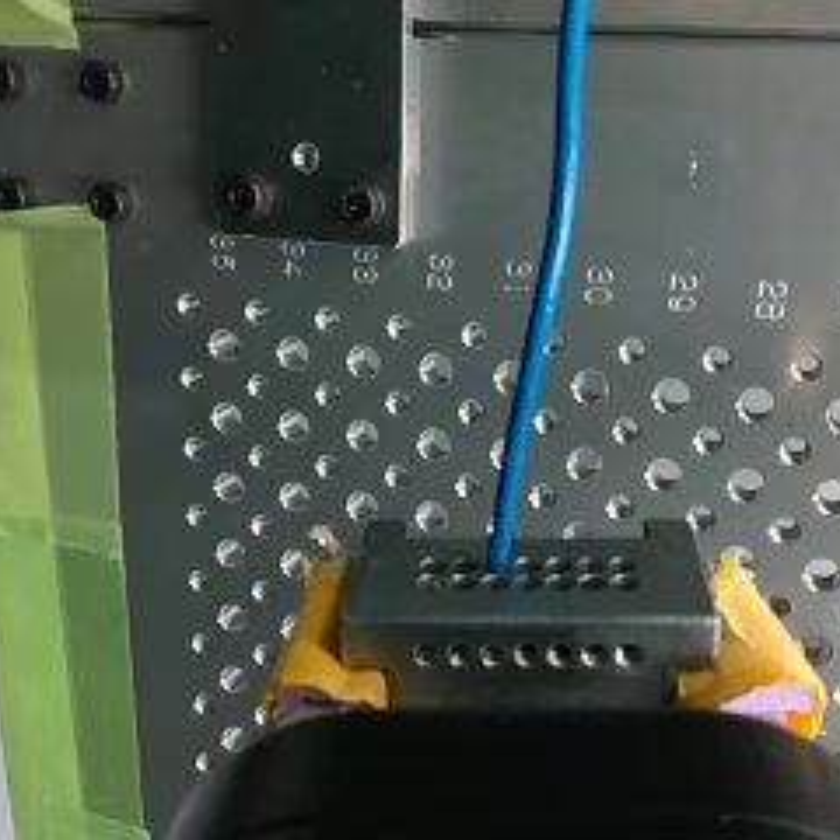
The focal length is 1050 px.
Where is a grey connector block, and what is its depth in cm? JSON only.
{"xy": [533, 593], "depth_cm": 11.6}
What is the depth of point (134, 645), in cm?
31.8
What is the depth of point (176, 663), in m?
0.316
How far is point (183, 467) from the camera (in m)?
0.296
